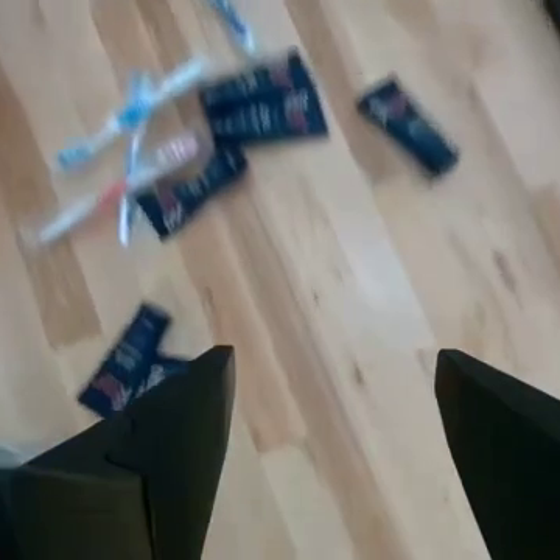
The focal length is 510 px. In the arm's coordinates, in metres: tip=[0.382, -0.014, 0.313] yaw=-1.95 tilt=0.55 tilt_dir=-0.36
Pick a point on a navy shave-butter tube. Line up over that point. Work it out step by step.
Navy shave-butter tube: at (386, 106)
Going straight down, the gripper lands at: (306, 376)
Offset right in the picture ~ 0.073 m
Offset up in the picture ~ 0.238 m
Picture right, in the arm's axes = (cos(yaw), sin(yaw)) = (cos(-1.95), sin(-1.95)) = (-0.370, -0.929)
Picture up, in the arm's axes = (-sin(yaw), cos(yaw)) = (0.929, -0.370)
Move = offset right * picture right + offset up * picture up = 0.073 * (-0.370, -0.929) + 0.238 * (0.929, -0.370) = (0.194, -0.156) m
Target = tip + move = (0.382, -0.014) + (0.194, -0.156) = (0.576, -0.170) m
Distance to move = sqrt(0.194**2 + (-0.156)**2) = 0.249 m
Already lined up (within 0.02 m)? 0.249 >= 0.02, so no
